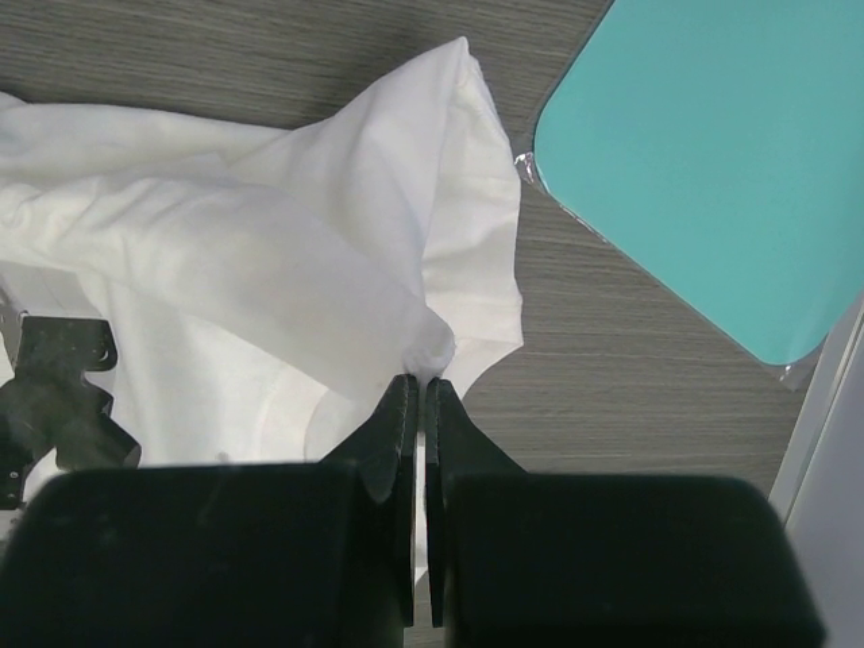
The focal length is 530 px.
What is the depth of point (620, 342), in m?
0.32
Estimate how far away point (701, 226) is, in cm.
30.2
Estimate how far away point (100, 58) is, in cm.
21.3
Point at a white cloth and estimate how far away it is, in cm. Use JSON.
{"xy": [272, 270], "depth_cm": 20.1}
